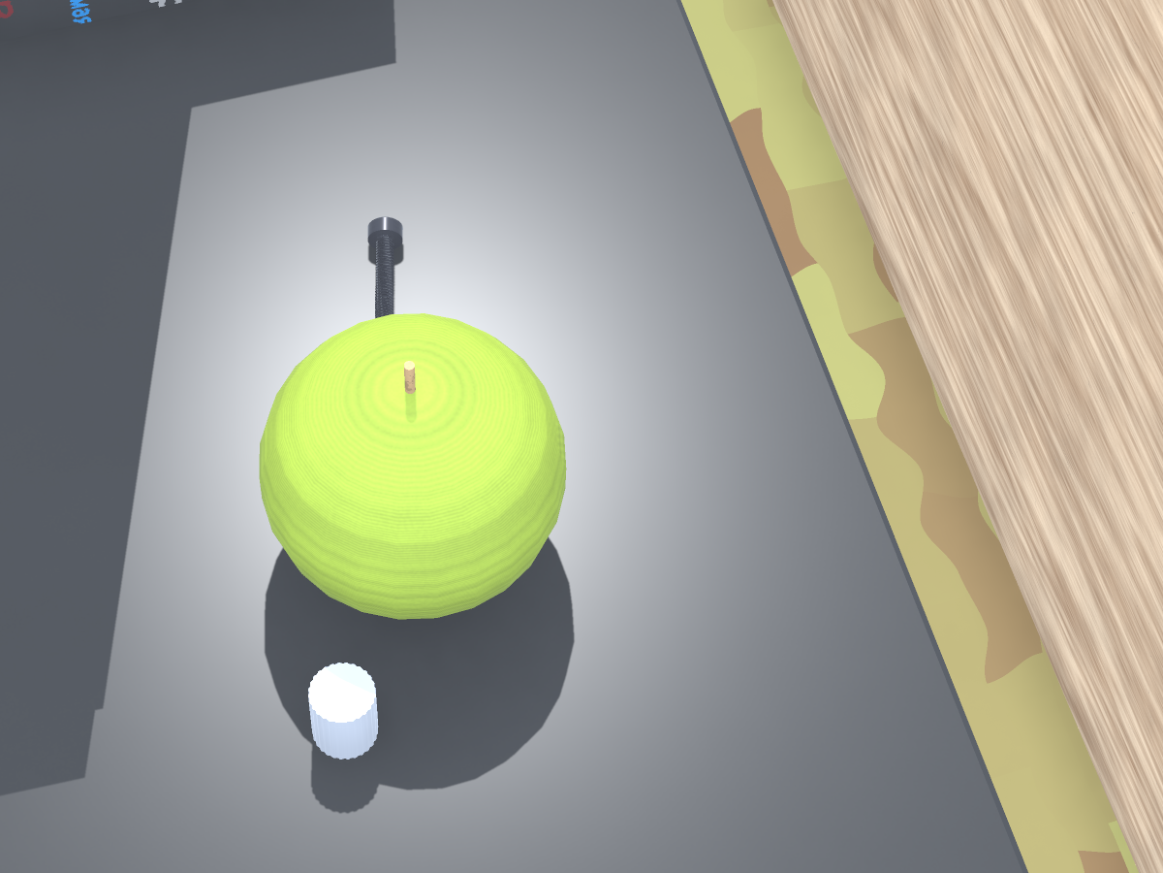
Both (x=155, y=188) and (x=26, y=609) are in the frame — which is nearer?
(x=26, y=609)

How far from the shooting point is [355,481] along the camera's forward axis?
2.182 ft

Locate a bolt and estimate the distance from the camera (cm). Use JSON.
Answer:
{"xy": [385, 245], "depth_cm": 76.9}

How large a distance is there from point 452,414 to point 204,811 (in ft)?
0.374

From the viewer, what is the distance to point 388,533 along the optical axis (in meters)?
0.666

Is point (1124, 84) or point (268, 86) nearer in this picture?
point (268, 86)

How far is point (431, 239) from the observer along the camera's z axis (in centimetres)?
77.9

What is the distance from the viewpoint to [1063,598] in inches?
68.08

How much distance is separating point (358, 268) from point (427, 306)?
0.074 feet

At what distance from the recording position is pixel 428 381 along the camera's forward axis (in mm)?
672

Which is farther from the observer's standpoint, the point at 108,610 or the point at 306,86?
the point at 306,86

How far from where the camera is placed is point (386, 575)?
67.3 centimetres

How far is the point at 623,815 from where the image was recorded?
690 millimetres

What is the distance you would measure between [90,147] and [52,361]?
0.071 metres

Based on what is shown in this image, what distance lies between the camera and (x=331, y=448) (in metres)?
0.668

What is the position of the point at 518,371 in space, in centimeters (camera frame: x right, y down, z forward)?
(-1.5, -1.5, 68.7)

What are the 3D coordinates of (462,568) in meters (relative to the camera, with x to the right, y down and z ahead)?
(-0.028, 0.031, 0.675)

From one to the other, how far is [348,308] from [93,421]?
74mm
